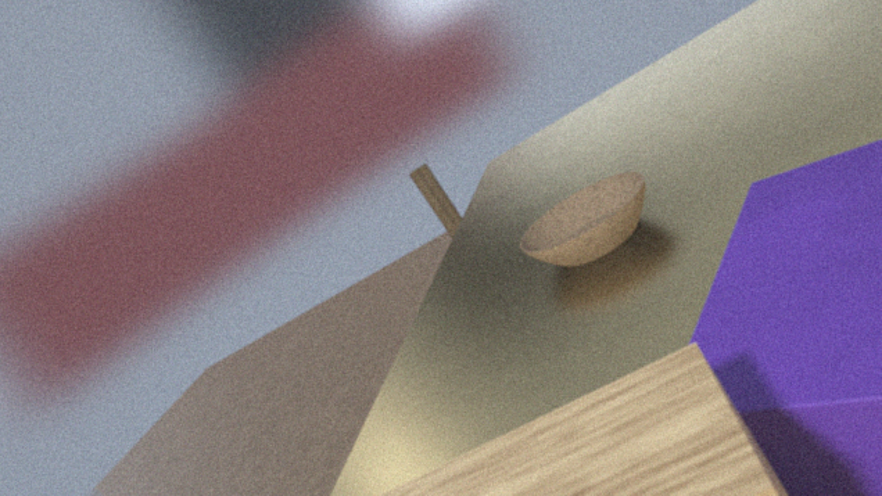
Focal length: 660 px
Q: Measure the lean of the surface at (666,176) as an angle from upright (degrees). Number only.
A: 90
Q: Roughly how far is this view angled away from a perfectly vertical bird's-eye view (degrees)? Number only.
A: 77
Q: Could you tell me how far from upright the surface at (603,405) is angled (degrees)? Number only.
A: 90
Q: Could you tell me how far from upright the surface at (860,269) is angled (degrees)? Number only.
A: 90
